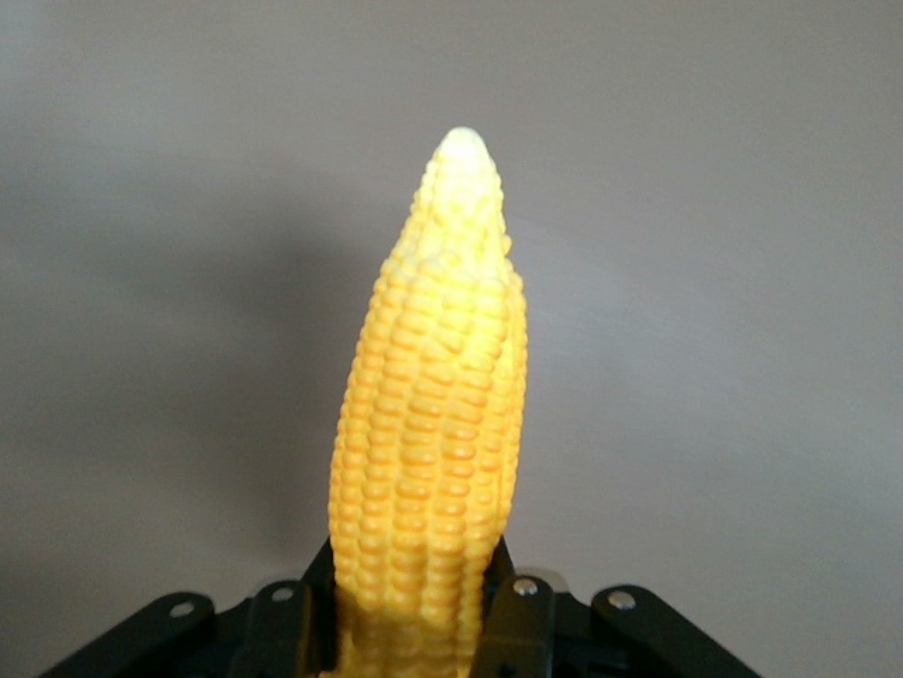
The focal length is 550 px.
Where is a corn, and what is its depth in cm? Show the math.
Pixel: (428, 438)
Opposite edges: (345, 395), (521, 418)
Span in the image = √((521 - 345)² + (418 - 395)²) = 177 px
Actual span ≈ 4.0 cm
Depth = focal length · actual span / span in the image = 550 · 4.0 / 177 = 12.4 cm
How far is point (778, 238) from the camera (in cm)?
27.8
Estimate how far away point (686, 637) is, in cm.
9.7
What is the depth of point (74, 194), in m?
0.25
